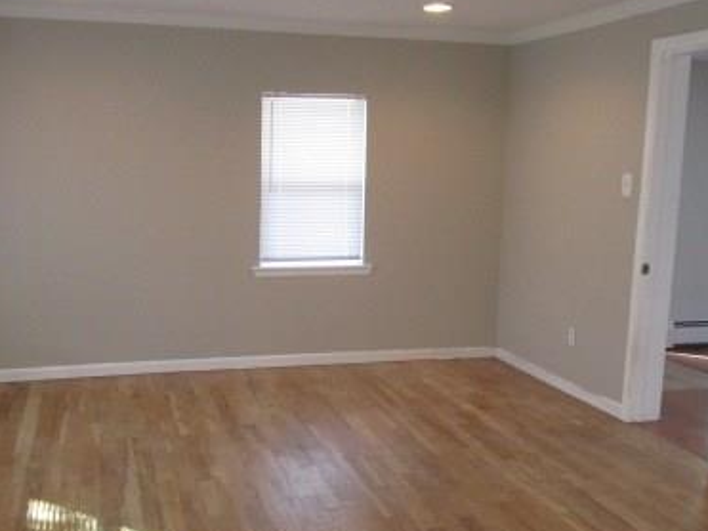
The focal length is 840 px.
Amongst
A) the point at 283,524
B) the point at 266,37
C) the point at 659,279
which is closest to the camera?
the point at 283,524

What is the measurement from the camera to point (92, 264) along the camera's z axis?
18.1 feet

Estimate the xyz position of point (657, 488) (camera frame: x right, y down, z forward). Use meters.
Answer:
(1.43, 1.05, 3.94)

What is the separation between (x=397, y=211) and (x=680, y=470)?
8.96 ft

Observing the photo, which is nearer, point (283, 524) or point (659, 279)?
point (283, 524)

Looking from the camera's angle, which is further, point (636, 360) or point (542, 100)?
point (542, 100)

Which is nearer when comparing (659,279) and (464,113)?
(659,279)

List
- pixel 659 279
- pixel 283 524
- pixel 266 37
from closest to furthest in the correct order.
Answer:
pixel 283 524
pixel 659 279
pixel 266 37

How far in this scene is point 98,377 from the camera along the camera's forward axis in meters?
5.61

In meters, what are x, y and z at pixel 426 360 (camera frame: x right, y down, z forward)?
(0.54, 0.71, 6.31)

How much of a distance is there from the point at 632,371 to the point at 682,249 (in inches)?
96.3

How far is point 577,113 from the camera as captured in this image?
17.7 feet

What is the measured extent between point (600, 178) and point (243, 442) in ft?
8.69

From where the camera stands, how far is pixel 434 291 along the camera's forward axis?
6.29 metres

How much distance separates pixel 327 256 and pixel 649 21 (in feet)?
8.58

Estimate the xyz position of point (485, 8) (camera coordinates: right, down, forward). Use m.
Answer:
(0.77, -1.49, 5.03)

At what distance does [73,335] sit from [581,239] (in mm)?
3363

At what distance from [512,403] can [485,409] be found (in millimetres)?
230

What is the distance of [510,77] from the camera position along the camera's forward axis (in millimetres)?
6202

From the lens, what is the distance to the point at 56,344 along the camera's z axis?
5.54 m

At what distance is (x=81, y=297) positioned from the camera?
218 inches

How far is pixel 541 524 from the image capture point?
11.5 ft

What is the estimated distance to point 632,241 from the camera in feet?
16.0
